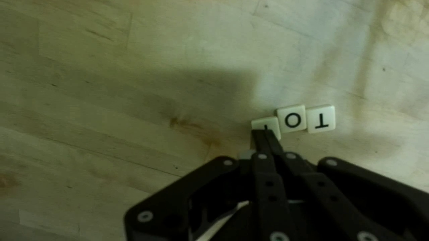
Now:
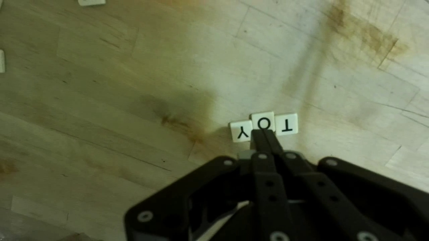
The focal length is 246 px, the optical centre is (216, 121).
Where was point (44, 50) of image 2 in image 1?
[24, 50]
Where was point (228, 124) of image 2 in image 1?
[248, 123]
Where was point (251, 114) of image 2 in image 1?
[276, 110]
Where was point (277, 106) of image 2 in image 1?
[309, 99]
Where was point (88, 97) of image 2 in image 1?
[82, 101]
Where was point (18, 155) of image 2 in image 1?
[17, 168]
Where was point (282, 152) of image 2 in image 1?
on the gripper
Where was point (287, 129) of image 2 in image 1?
[321, 125]
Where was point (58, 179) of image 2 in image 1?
[62, 191]
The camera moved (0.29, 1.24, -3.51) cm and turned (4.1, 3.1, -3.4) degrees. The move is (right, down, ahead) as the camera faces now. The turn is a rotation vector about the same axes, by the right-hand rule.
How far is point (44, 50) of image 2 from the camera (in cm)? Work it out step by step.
In image 1: (24, 50)
Lens distortion: small
Without the rotation = (24, 50) rotated by (-4.1, -3.1, 3.4) degrees = (10, 54)
Shift in x = 10 - 44 = -34 px
Pixels from centre = 10 - 216 = -206 px
Depth = (focal length * move right - pixels from centre * move ahead) / shift = (246 * 0.29 - (-206) * (-3.51)) / (-34) = (71.34 - 723.06) / (-34) = -651.72 / (-34) = 19.2 cm
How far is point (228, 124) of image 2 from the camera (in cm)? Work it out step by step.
In image 1: (248, 123)
Lens distortion: small
Without the rotation = (248, 123) rotated by (-4.1, -3.1, 3.4) degrees = (234, 142)
Shift in y = 142 - 124 = 18 px
Pixels from centre = 142 - 121 = 21 px
Depth = (focal length * move down - pixels from centre * move ahead) / shift = (246 * 1.24 - 21 * (-3.51)) / 18 = (305.04 - (-73.71)) / 18 = 378.75 / 18 = 21.0 cm
